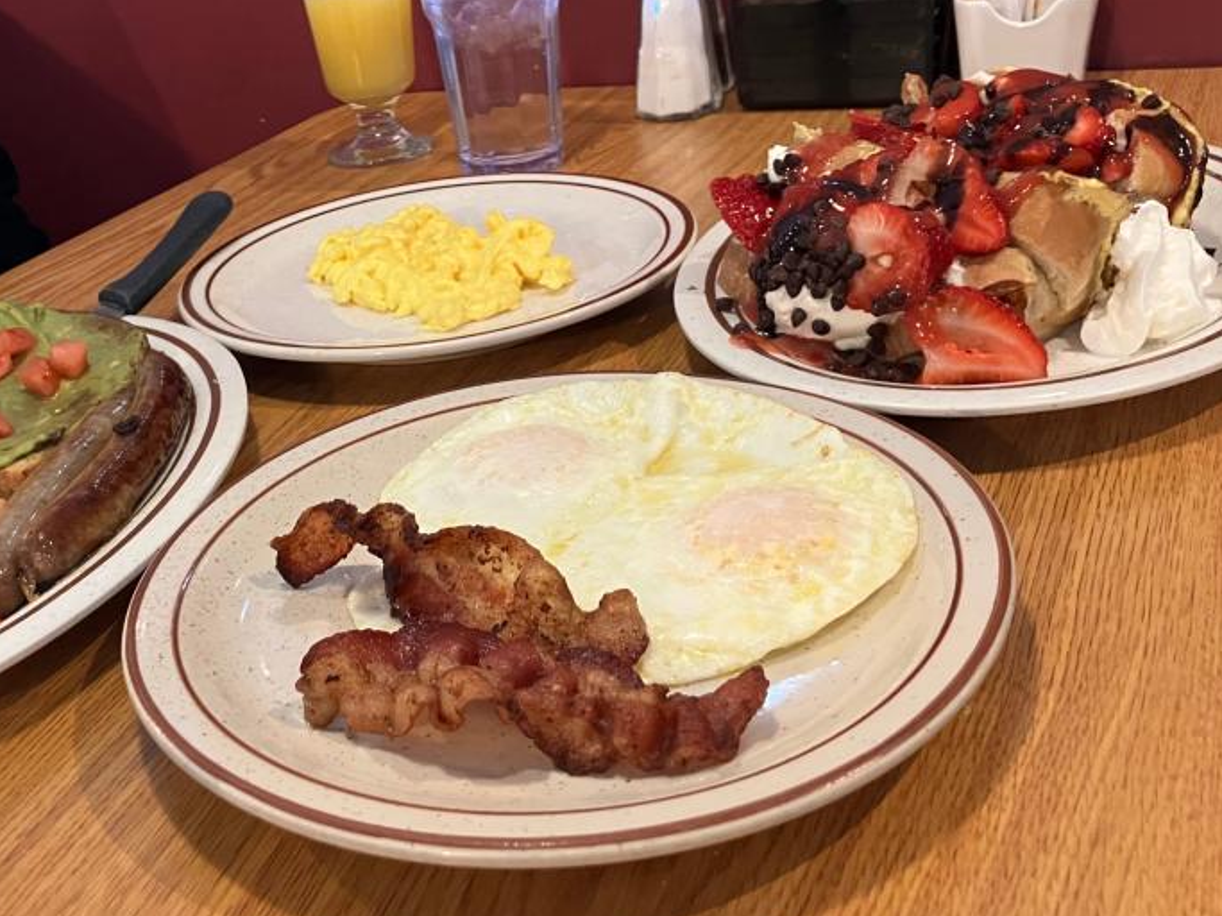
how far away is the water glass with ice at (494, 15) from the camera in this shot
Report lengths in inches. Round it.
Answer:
36 in from the camera.
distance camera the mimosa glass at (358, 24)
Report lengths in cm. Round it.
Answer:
99 cm, roughly.
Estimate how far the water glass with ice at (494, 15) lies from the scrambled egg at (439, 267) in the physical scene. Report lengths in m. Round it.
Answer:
Around 0.23 m, point to point.
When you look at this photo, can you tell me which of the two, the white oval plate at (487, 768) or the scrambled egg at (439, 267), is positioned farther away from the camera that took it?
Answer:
I think the scrambled egg.
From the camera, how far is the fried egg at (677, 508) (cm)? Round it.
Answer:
It's about 52 cm away.
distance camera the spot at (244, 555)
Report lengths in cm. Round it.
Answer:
It's 55 cm away.
